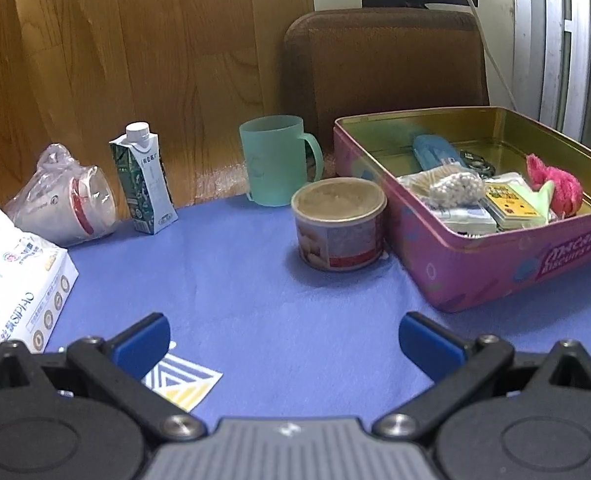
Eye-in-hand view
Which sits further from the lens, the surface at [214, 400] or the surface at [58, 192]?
surface at [58, 192]
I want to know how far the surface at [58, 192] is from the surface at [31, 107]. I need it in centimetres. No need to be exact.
15
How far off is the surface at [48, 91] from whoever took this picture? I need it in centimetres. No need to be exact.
39
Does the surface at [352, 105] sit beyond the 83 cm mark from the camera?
No
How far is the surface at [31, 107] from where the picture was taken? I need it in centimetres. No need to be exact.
39
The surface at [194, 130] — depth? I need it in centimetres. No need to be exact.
49
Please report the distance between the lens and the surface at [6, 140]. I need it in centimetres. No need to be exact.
40
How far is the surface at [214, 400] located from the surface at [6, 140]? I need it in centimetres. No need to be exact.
48
